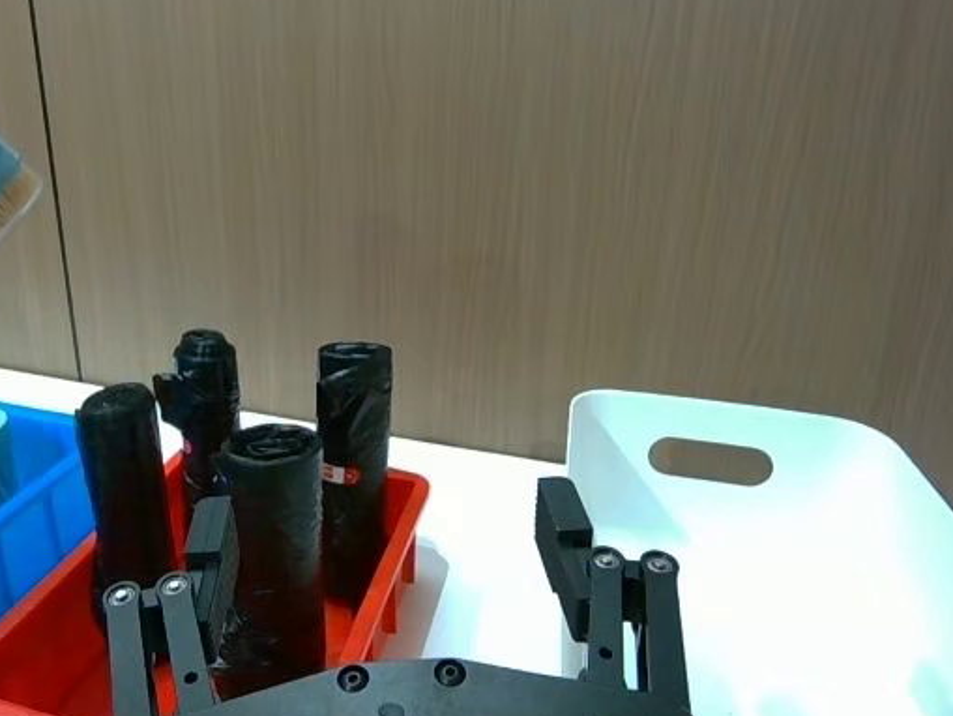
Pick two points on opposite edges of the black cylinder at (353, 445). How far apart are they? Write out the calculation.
Real size ≈ 16.7 cm
Edges: (353, 343), (353, 606)
Size in the image = 606 - 343 = 263 px
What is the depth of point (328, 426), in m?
0.435
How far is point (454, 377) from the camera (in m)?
0.631
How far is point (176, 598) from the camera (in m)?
0.132
